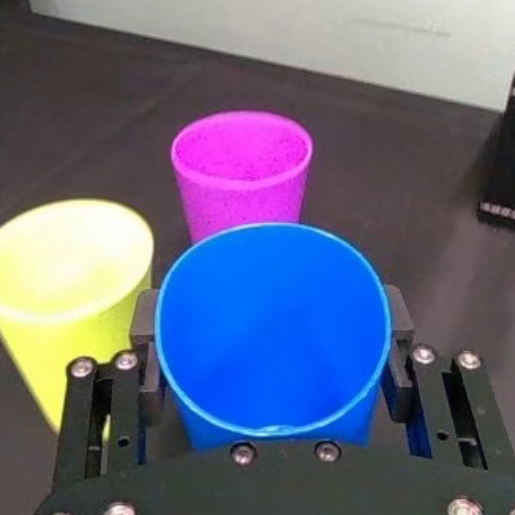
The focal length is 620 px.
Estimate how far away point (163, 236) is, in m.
0.362
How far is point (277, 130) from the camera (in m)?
0.306
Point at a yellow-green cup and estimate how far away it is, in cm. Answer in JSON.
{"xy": [62, 283], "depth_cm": 25.3}
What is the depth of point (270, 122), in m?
0.307
